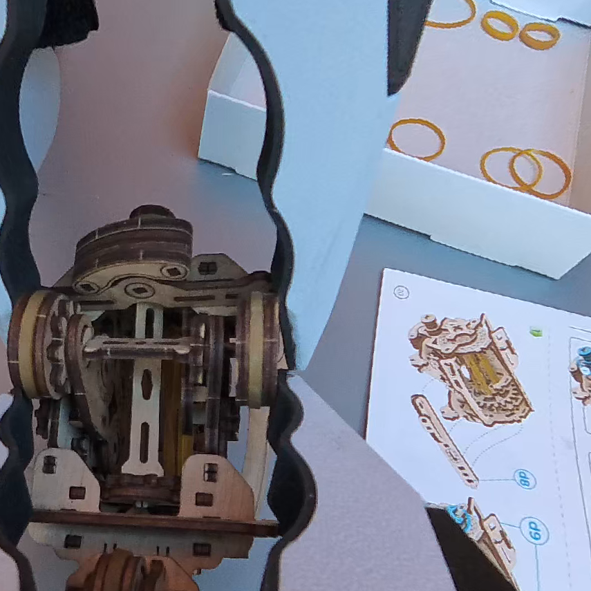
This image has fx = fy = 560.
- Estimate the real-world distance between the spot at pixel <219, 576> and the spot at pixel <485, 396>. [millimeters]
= 128
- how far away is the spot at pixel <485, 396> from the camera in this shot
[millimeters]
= 240
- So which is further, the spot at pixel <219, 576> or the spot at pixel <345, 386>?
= spot at pixel <345, 386>
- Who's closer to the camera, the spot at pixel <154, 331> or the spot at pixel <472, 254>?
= spot at pixel <154, 331>
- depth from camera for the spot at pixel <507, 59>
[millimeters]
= 367
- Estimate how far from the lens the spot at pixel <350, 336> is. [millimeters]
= 241
